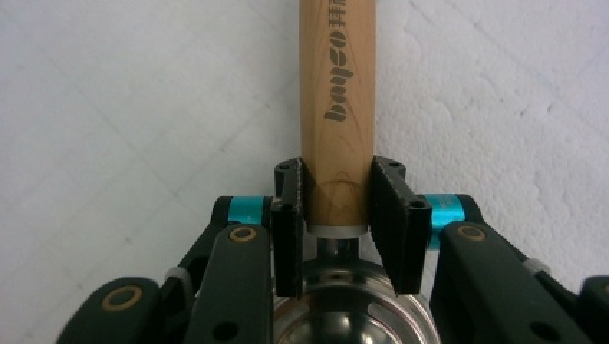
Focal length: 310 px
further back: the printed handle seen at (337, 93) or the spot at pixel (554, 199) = spot at pixel (554, 199)
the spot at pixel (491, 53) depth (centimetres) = 11.9
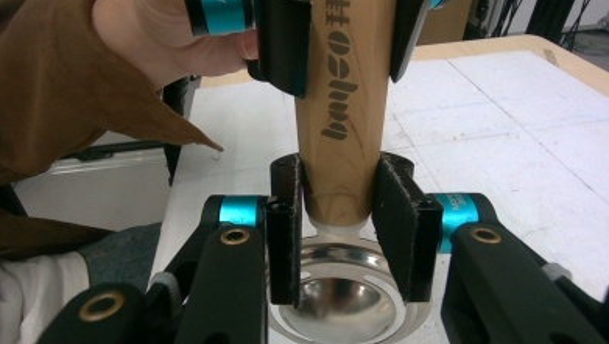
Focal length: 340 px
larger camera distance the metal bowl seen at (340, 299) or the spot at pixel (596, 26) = spot at pixel (596, 26)
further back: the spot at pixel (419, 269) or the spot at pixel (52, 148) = spot at pixel (52, 148)
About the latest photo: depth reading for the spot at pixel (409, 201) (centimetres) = 7.1
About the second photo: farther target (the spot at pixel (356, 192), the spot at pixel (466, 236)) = spot at pixel (356, 192)
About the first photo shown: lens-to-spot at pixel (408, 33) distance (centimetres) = 12.1
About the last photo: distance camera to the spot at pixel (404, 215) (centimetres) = 7.4
